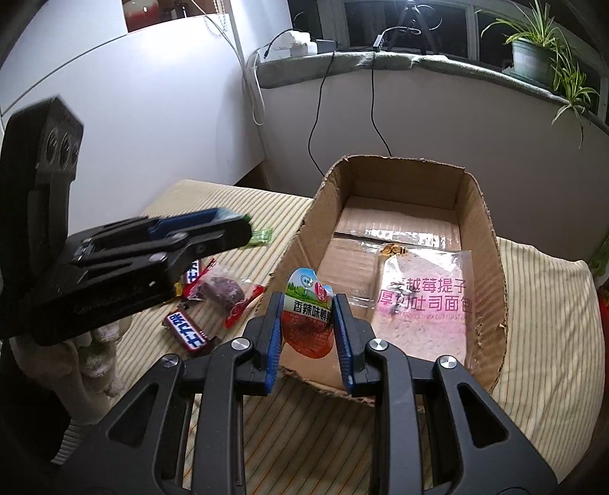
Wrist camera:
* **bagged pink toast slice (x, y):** column 423, row 308
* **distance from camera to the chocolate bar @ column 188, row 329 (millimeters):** 195
